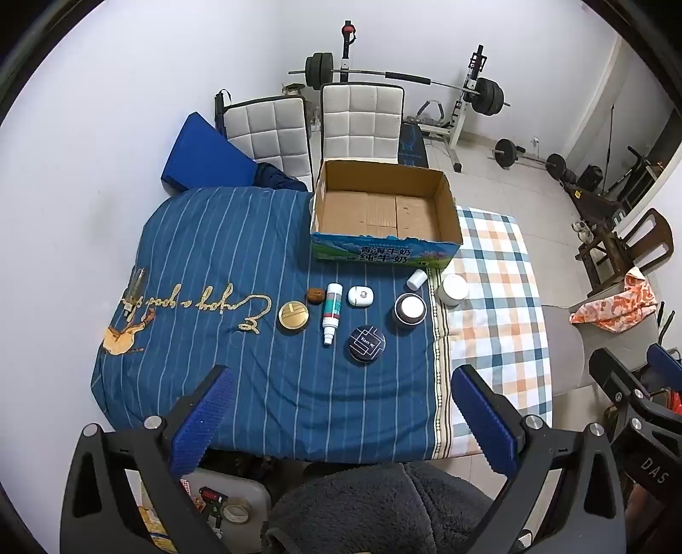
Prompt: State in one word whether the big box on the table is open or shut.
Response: Open

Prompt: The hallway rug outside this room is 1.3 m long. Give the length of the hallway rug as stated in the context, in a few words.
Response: 1.3 m long

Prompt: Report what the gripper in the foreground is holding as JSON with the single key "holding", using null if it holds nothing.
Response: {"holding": null}

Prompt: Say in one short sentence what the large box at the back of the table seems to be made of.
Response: It seems to be made of cardboard.

Prompt: In this picture, how far from the camera is the surface at (379,430)? Use a full sentence.
Response: The camera sees the surface at (379,430) at a depth of 455 millimeters.

Prompt: Check whether the distance from the camera to the brown walnut near (316,295) is below 380 millimeters. Answer yes or no.
Response: No.

